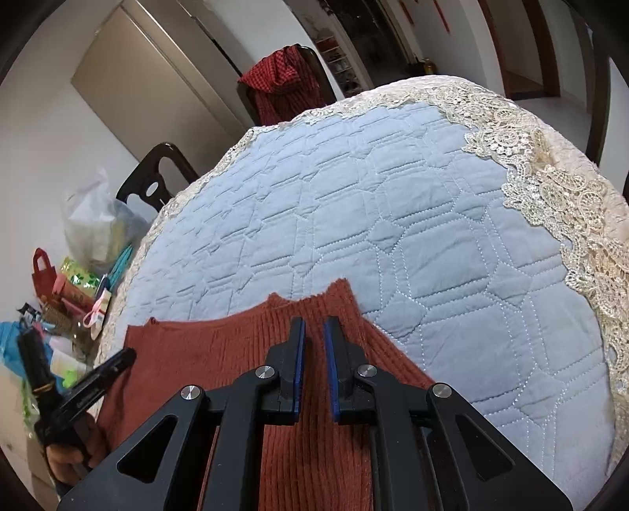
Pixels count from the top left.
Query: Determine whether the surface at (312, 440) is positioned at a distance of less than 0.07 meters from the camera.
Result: No
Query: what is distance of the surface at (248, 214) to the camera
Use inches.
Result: 10.6 inches
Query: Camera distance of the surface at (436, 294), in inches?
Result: 4.6 inches
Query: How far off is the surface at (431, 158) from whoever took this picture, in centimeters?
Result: 17.5 centimeters
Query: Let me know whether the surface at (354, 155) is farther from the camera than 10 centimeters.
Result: Yes
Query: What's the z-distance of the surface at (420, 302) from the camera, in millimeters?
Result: 119 millimeters
